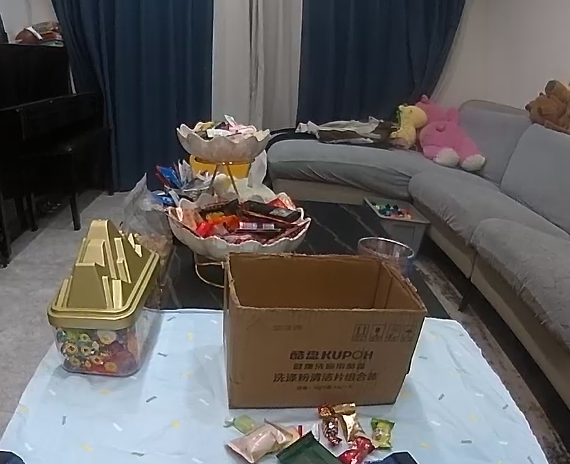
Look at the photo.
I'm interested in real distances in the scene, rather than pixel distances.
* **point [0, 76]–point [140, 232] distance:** 5.7 feet
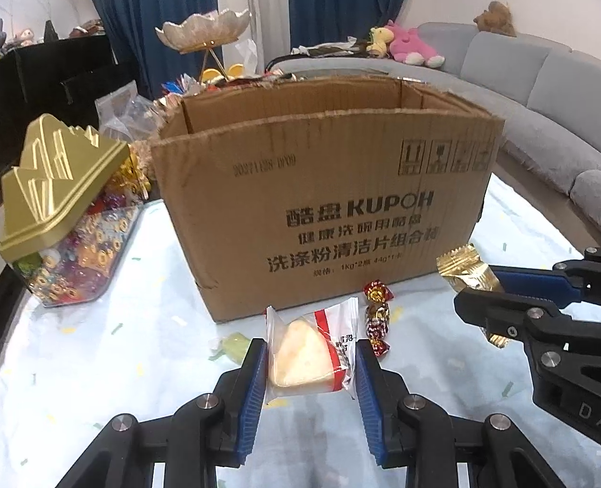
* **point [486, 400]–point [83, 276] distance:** 1.2 feet
